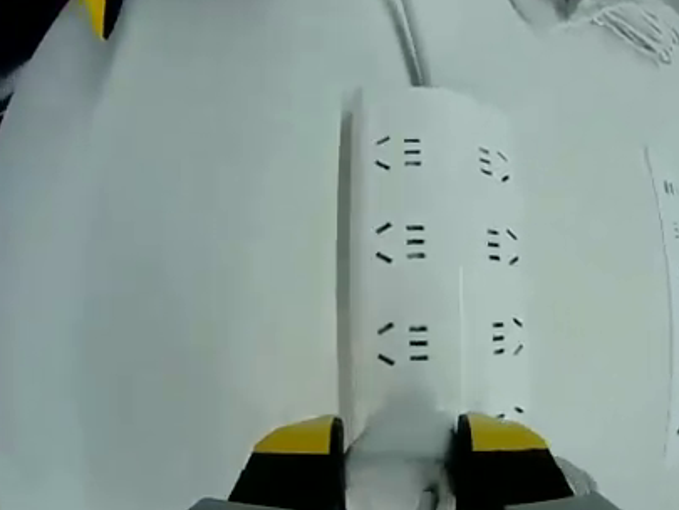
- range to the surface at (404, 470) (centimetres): 9.0
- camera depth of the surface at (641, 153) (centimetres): 22.3
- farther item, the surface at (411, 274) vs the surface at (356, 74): surface at (356, 74)
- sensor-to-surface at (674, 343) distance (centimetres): 19.0
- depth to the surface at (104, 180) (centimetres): 18.3
